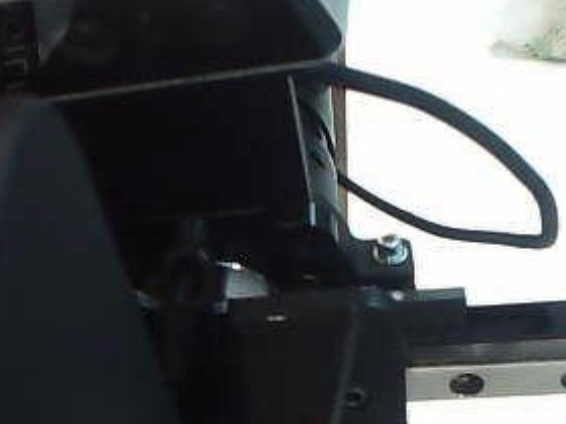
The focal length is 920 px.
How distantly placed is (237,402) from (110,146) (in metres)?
0.05

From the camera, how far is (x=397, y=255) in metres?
0.20

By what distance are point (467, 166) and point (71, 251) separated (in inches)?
26.36

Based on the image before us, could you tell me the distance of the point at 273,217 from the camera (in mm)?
182

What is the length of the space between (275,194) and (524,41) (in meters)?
0.73

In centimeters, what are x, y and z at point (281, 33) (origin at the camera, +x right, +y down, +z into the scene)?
(0.0, -2.5, 12.7)

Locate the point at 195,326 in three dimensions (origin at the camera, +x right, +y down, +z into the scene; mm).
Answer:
(-16, 21, 166)

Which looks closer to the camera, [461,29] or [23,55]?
[23,55]

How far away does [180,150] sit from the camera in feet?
0.57

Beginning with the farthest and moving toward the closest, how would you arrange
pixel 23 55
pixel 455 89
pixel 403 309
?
pixel 455 89, pixel 403 309, pixel 23 55

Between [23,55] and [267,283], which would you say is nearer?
[23,55]

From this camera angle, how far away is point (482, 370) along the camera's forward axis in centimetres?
17.6

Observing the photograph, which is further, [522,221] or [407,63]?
[407,63]

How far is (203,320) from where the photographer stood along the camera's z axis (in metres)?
0.17

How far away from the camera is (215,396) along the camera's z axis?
164 mm

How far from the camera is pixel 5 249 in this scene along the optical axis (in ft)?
0.24

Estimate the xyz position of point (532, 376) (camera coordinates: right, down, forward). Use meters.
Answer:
(0.047, 0.031, 0.177)

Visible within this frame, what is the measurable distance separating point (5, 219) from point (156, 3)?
5.5 centimetres

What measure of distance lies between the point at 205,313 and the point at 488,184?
1.893 ft

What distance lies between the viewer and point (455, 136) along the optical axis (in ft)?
2.53

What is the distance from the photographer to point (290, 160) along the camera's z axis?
17.9 cm

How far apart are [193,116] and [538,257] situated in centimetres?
51.7

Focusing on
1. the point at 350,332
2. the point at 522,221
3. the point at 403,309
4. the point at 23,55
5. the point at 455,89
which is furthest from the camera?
the point at 455,89
